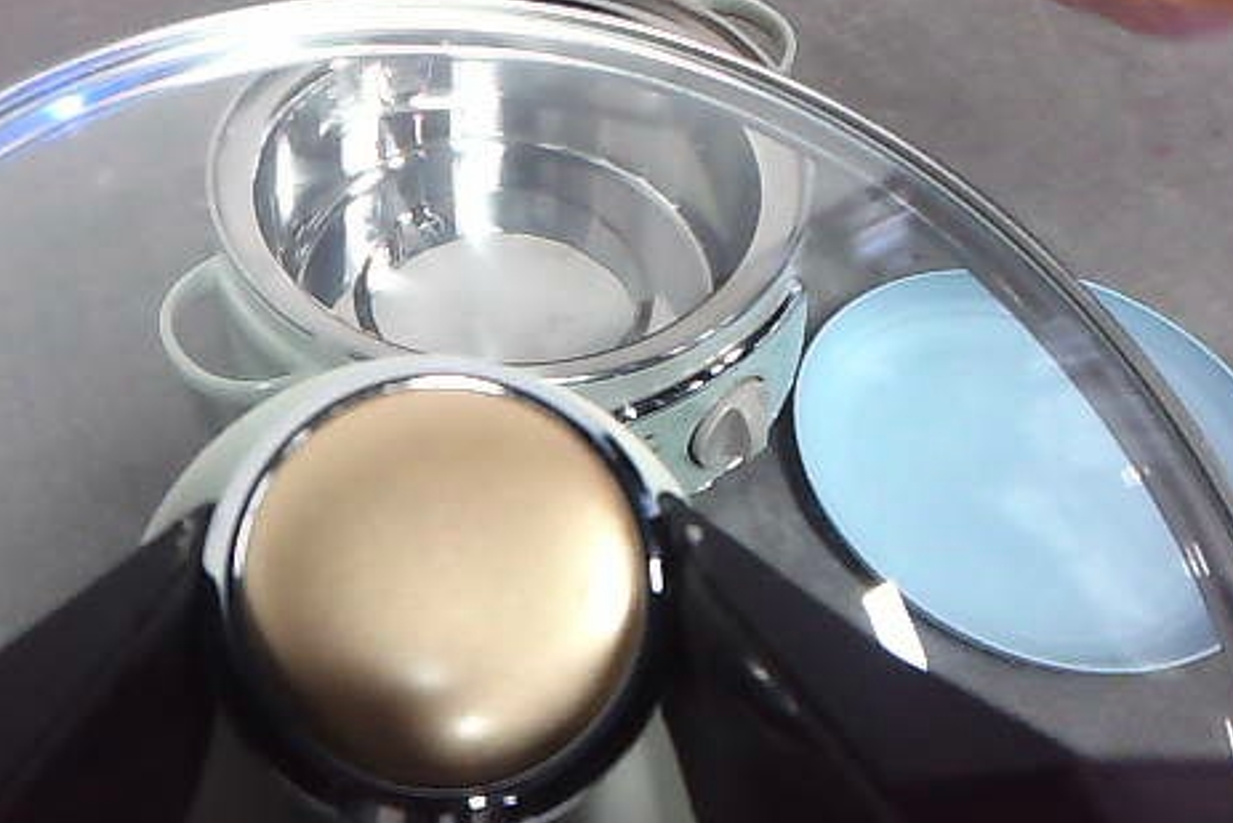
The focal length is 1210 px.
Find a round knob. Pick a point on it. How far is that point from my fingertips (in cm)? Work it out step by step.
Where the fingertips would meet: pixel (437, 536), depth ≈ 13.3 cm
Round knob: pixel (446, 576), depth ≈ 10.5 cm
Ahead = object depth - fingertip depth = 10.5 - 13.3 = -2.8 cm
Right of the fingertips ≈ 0.1 cm
Down from the fingertips ≈ -0.2 cm
Distance = √(ahead² + right² + down²) = √((-2.8)² + 0.1² + (-0.2)²) = 2.8 cm
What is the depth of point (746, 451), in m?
0.446
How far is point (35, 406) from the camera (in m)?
0.569
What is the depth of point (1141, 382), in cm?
15.4
